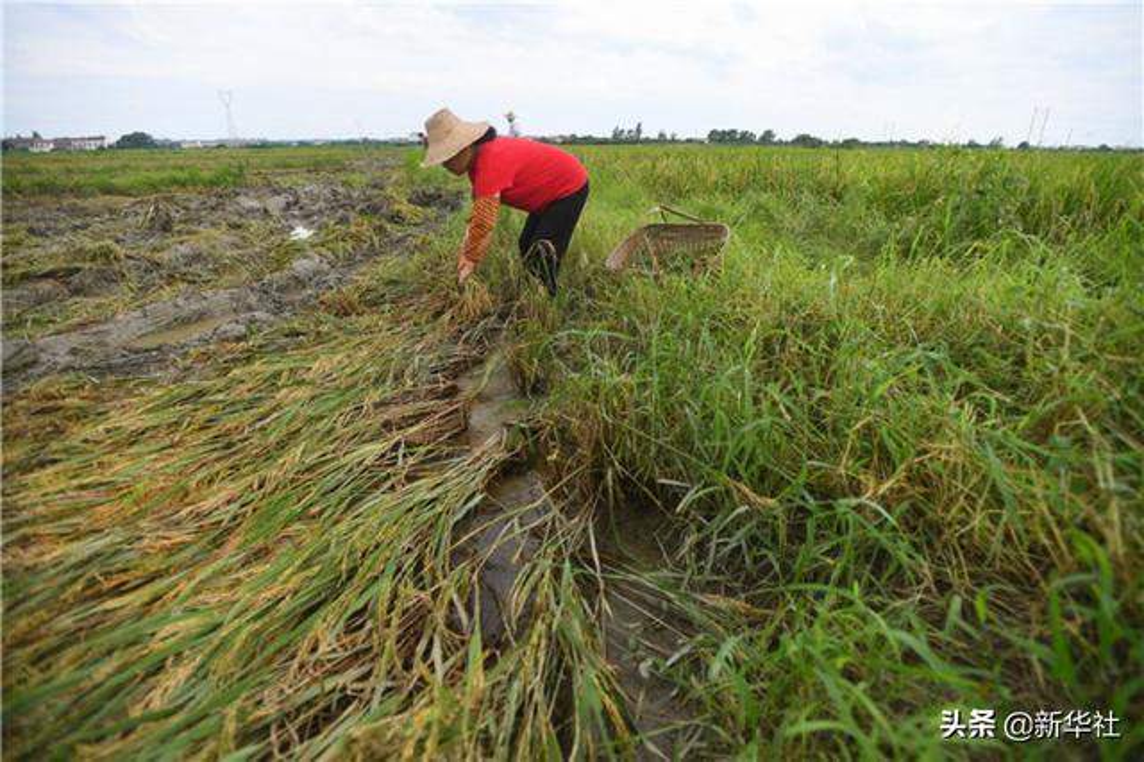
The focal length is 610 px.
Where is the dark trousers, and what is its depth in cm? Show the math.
Pixel: (551, 233)
Endpoints: (533, 274), (585, 181)
Size in pixels = √((585 - 533)² + (274 - 181)²) = 107 px
True size ≈ 56.6 cm
Distance from the camera = focal length · true size / size in pixels = 610 · 56.6 / 107 = 322.7 cm
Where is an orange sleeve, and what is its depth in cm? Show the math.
Pixel: (479, 228)
Endpoints: (471, 262), (490, 195)
Size in pixels = √((490 - 471)² + (262 - 195)²) = 70 px
True size ≈ 32.1 cm
Distance from the camera = focal length · true size / size in pixels = 610 · 32.1 / 70 = 279.7 cm
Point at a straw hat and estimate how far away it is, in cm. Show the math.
Pixel: (449, 136)
Endpoints: (422, 160), (487, 122)
Size in pixels = √((487 - 422)² + (160 - 122)²) = 75 px
True size ≈ 34.7 cm
Distance from the camera = focal length · true size / size in pixels = 610 · 34.7 / 75 = 282.2 cm
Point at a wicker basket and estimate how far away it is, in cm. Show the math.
Pixel: (671, 244)
Endpoints: (608, 254), (730, 235)
Size in pixels = √((730 - 608)² + (254 - 235)²) = 123 px
True size ≈ 63.1 cm
Distance from the camera = focal length · true size / size in pixels = 610 · 63.1 / 123 = 312.9 cm
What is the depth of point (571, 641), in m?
1.484
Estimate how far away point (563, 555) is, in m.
1.745
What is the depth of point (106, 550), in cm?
165.4
